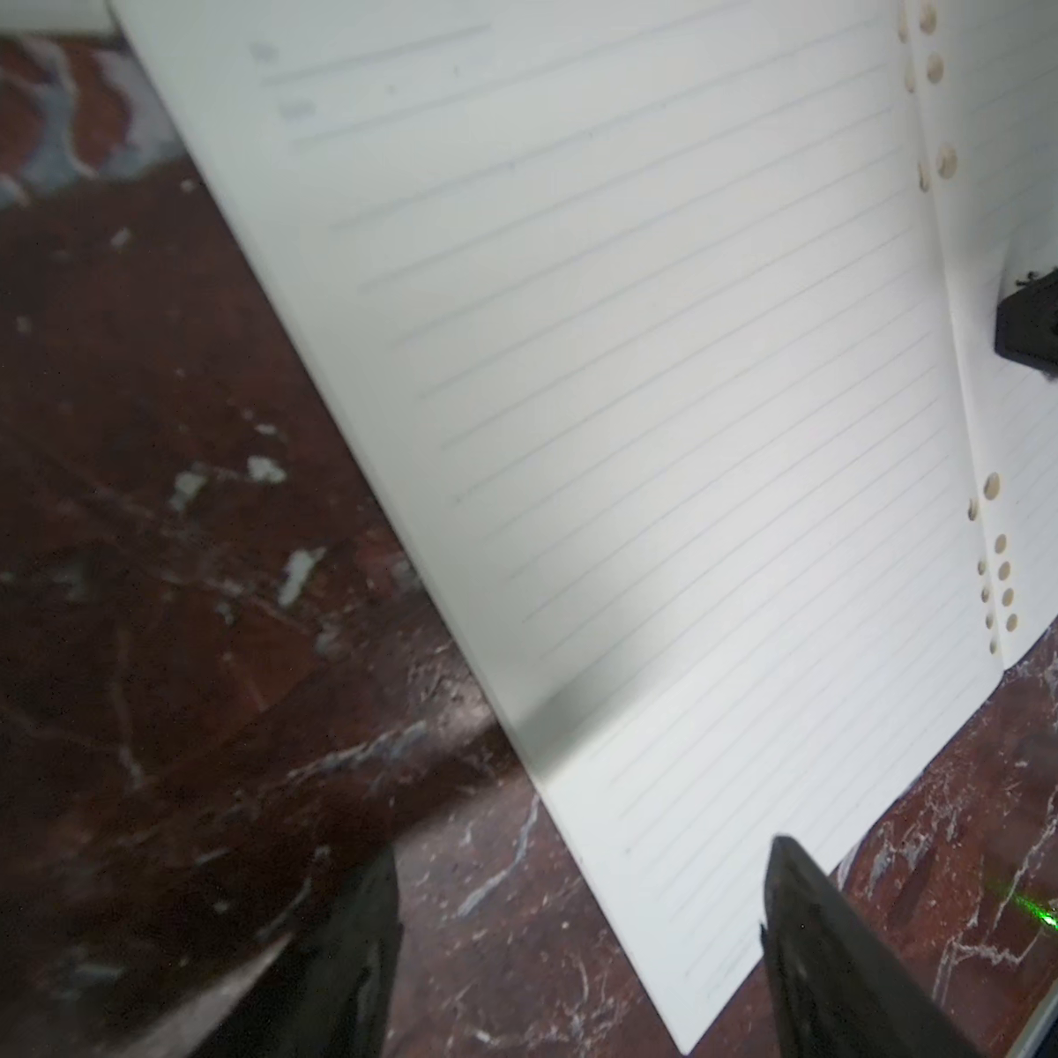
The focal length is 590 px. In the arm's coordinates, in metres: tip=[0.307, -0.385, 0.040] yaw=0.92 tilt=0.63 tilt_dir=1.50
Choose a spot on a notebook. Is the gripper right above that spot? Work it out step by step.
Notebook: pixel (637, 248)
Spot straight below the gripper: (521, 794)
Gap right in the picture ≈ 0.024 m
Gap up in the picture ≈ 0.095 m
Picture right, in the arm's axes = (cos(yaw), sin(yaw)) = (cos(0.92), sin(0.92)) = (0.606, 0.796)
Picture up, in the arm's axes = (-sin(yaw), cos(yaw)) = (-0.796, 0.606)
Move = gap right * picture right + gap up * picture up = 0.024 * (0.606, 0.796) + 0.095 * (-0.796, 0.606) = (-0.061, 0.077) m
New position = tip + move = (0.307, -0.385) + (-0.061, 0.077) = (0.246, -0.308) m
Length of the move = sqrt((-0.061)^2 + 0.077^2) = 0.098 m
Lined up (within 0.02 m)? 0.098 >= 0.02, so no
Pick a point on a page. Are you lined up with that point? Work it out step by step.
Page: pixel (1049, 82)
Spot straight below the gripper: (521, 794)
Gap right in the picture ≈ 0.163 m
Gap up in the picture ≈ 0.154 m
Picture right, in the arm's axes = (cos(yaw), sin(yaw)) = (cos(0.92), sin(0.92)) = (0.606, 0.796)
Picture up, in the arm's axes = (-sin(yaw), cos(yaw)) = (-0.796, 0.606)
Move = gap right * picture right + gap up * picture up = 0.163 * (0.606, 0.796) + 0.154 * (-0.796, 0.606) = (-0.024, 0.223) m
New position = tip + move = (0.307, -0.385) + (-0.024, 0.223) = (0.283, -0.162) m
Length of the move = sqrt((-0.024)^2 + 0.223^2) = 0.224 m
Lined up (within 0.02 m)? 0.224 >= 0.02, so no
